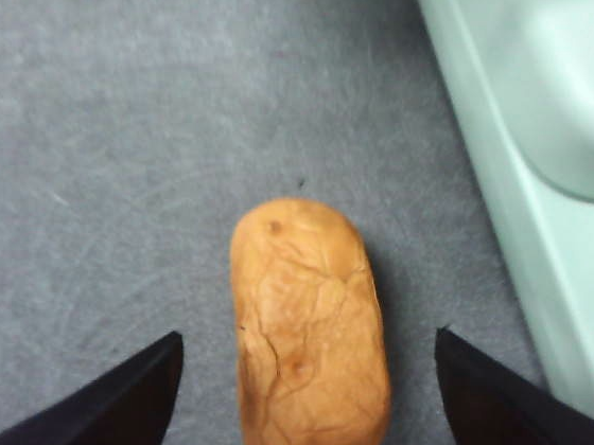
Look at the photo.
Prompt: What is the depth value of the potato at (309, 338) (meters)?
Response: The camera is 0.143 m from the potato at (309, 338).

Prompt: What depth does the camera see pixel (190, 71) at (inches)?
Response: Its depth is about 9.0 in.

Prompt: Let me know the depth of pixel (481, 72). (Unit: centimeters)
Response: Somewhere near 16.8 cm.

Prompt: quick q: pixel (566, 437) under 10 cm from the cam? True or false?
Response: true

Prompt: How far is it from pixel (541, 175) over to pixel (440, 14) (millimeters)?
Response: Around 80 mm.

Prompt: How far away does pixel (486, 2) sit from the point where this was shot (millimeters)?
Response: Maybe 158 mm.

